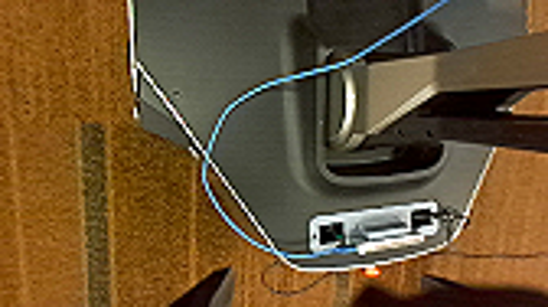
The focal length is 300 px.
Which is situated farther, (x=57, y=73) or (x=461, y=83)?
(x=57, y=73)

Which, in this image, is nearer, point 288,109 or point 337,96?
point 337,96

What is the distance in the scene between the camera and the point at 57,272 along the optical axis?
2.125 ft

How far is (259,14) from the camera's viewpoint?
38.3 centimetres

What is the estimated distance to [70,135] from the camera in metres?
0.62

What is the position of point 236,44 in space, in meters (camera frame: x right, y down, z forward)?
(-0.048, -0.140, 0.379)

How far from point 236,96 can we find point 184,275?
533 millimetres

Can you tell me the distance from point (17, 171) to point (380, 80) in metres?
0.71

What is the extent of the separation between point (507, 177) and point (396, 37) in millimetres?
765

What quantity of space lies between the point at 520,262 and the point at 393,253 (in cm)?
87.5

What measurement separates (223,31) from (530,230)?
3.836 ft

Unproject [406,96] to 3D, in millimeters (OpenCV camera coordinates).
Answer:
(123, -53, 276)

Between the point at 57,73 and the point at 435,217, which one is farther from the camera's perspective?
the point at 57,73

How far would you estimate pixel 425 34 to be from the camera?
0.46 metres

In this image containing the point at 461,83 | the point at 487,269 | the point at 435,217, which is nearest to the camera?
the point at 461,83

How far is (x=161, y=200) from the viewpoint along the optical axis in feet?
2.23

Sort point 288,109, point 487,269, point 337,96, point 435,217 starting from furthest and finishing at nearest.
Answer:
point 487,269, point 435,217, point 288,109, point 337,96

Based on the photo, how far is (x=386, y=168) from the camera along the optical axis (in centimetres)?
44.5

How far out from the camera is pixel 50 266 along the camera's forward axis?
0.64 meters

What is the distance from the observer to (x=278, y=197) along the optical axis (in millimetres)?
409

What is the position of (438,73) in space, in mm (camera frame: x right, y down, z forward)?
(138, -67, 247)

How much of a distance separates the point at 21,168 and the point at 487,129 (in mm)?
777

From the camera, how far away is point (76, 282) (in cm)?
66.1
